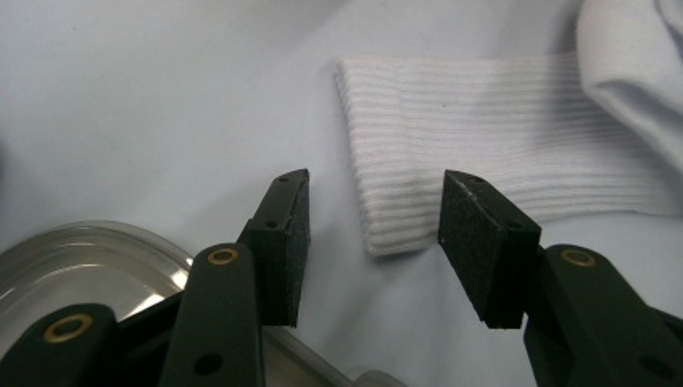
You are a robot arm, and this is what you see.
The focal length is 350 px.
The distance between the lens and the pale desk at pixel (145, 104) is 4.5 inches.
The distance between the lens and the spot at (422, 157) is 4.4 inches.
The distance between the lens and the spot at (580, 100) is 5.3 inches.
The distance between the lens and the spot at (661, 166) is 5.1 inches.
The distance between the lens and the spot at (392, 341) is 4.0 inches.
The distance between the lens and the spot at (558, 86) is 5.4 inches.
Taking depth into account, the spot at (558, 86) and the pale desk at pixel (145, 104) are 6.0 inches apart.
